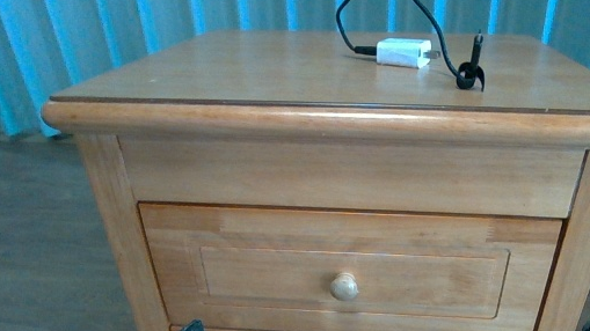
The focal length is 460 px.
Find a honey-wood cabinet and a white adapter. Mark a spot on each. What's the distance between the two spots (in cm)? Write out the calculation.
Honey-wood cabinet: pixel (106, 189), depth ≈ 39.8 cm
White adapter: pixel (403, 53), depth ≈ 45.3 cm
Gap across the image ≈ 29.9 cm
Depth gap = 45.3 - 39.8 = 5.5 cm
Distance = √(gap across the image² + depth gap²) = √(29.9² + 5.5²) = 30.4 cm
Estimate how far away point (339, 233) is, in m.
0.405
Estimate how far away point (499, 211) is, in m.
0.380
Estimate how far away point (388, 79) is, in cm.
41.1
